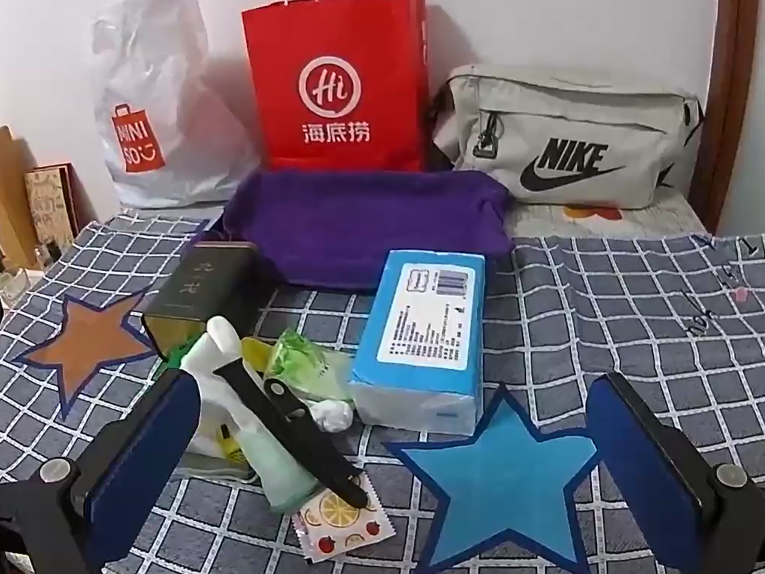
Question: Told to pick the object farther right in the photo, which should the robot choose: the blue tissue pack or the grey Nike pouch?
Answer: the grey Nike pouch

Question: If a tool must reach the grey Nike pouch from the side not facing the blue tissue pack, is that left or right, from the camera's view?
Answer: right

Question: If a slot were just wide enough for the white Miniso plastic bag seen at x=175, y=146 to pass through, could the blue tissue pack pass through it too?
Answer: yes

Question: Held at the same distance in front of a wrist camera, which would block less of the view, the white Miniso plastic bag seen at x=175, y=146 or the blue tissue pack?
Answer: the blue tissue pack

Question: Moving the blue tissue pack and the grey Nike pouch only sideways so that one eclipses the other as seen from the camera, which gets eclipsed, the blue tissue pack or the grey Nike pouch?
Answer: the grey Nike pouch

